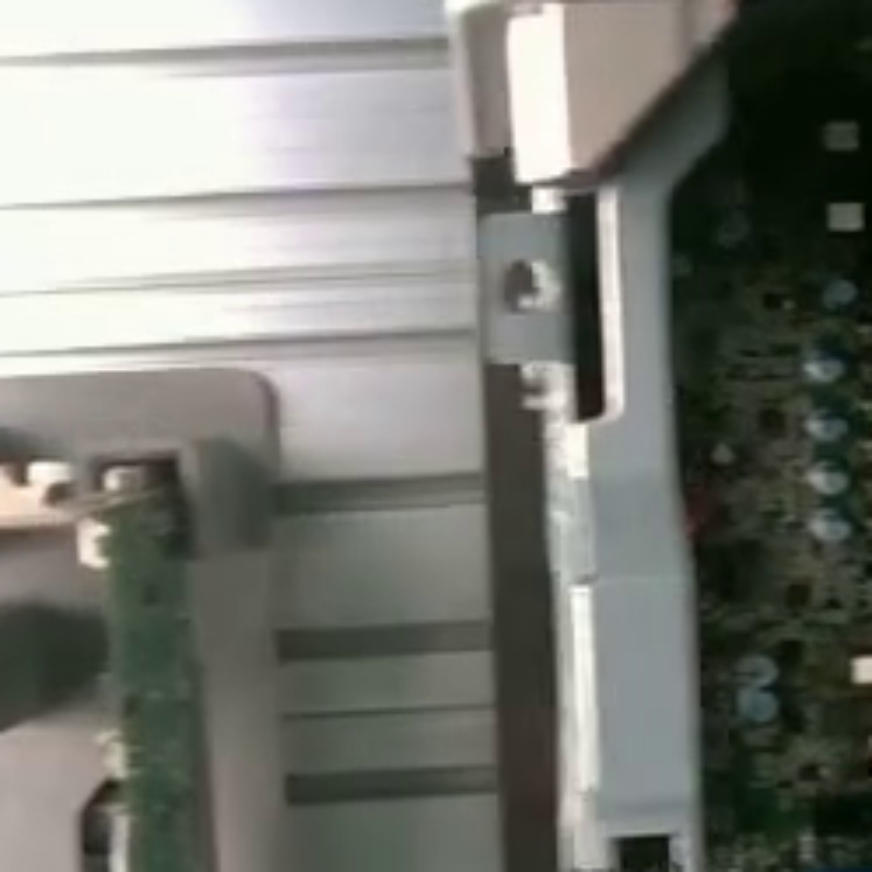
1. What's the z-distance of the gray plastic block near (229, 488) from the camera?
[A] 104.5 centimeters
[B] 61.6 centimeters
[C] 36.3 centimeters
[C]
